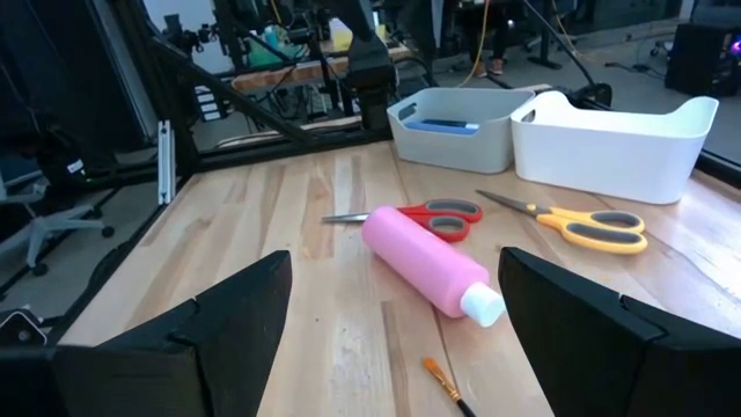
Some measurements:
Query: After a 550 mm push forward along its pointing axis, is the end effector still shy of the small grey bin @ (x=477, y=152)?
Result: no
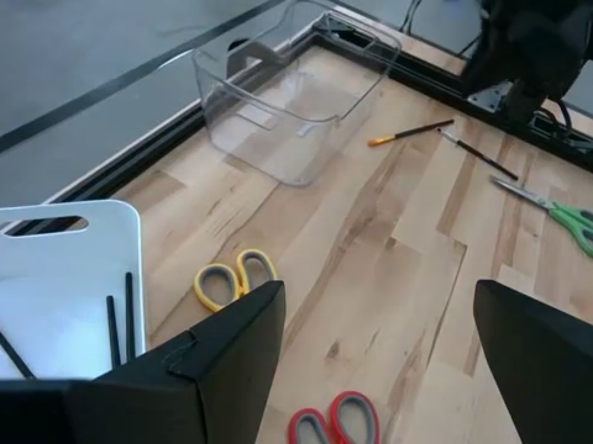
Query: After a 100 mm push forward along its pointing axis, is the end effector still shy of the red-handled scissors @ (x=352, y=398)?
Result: yes
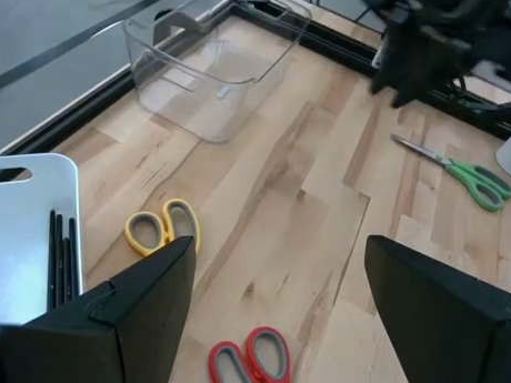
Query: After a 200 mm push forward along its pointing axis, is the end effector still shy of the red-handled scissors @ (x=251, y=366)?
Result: no
